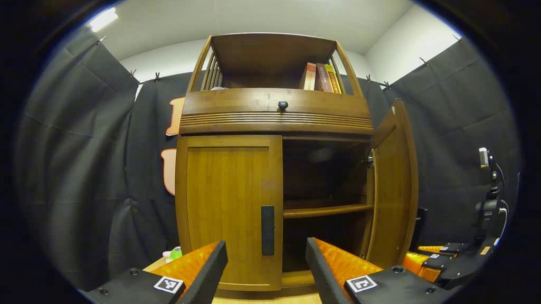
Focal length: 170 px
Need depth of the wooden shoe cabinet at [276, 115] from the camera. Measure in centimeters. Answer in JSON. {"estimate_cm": 44.7}
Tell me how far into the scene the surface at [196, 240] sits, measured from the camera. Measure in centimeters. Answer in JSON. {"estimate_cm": 36.8}
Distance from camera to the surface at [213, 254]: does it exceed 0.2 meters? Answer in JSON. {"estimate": false}
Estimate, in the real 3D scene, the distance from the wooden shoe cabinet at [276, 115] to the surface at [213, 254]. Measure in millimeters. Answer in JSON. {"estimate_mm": 402}
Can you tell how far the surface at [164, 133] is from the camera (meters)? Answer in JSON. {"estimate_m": 0.918}
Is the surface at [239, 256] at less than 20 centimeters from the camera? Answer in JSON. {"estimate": false}
